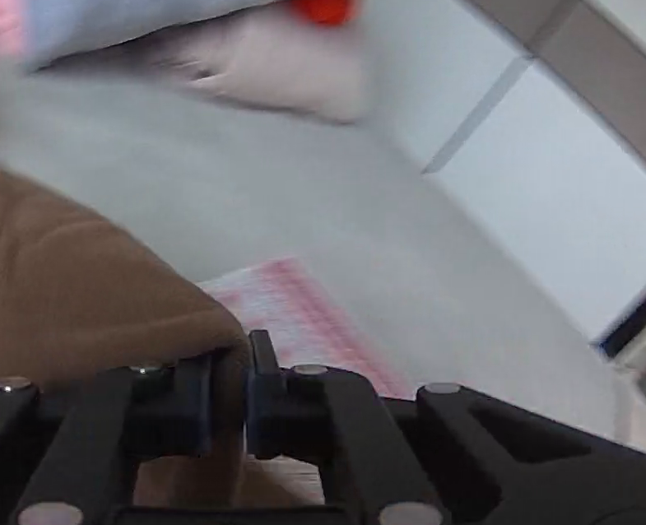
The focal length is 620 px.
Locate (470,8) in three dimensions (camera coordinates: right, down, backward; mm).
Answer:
(549, -880, -2022)

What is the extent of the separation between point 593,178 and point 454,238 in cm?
108.0

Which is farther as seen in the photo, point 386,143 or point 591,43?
point 591,43

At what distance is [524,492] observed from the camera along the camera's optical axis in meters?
0.07

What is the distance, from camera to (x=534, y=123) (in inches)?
79.02

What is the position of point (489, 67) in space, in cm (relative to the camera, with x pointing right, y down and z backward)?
(59.9, -66.2, -203.4)

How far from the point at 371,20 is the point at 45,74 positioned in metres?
1.81

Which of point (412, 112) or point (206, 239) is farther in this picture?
point (412, 112)

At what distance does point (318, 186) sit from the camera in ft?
2.77

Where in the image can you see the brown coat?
(26, 292)

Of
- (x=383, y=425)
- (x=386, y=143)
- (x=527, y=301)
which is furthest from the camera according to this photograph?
(x=386, y=143)

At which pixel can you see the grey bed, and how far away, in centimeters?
(158, 168), 57.0 centimeters

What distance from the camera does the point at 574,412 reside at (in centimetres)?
88.0

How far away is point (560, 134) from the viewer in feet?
6.50

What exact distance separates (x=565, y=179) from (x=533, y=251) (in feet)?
0.89

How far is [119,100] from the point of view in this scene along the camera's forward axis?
625 mm

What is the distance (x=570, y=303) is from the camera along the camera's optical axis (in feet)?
6.76

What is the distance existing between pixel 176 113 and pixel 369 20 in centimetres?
165.3

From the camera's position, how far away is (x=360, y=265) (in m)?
0.73
